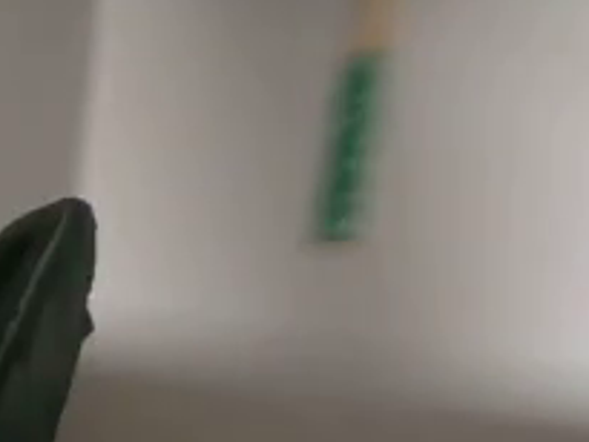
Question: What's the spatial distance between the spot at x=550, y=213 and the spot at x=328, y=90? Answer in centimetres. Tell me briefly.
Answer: roughly 10.5 cm

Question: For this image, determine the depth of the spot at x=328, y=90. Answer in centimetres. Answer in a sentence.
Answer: Its depth is about 38.8 cm.

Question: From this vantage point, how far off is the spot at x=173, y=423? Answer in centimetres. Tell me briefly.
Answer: 39.8 cm, roughly.

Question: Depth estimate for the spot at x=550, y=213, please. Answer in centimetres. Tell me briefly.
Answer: 38.1 cm, roughly.

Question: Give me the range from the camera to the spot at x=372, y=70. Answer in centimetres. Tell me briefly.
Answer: 38.5 cm from the camera.

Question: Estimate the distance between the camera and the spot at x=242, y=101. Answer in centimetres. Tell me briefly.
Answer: About 39.0 cm.

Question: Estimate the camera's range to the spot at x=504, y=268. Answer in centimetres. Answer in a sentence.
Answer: That's 38.4 cm.

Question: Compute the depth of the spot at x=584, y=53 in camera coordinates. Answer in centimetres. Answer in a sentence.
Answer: It's about 37.6 cm away.

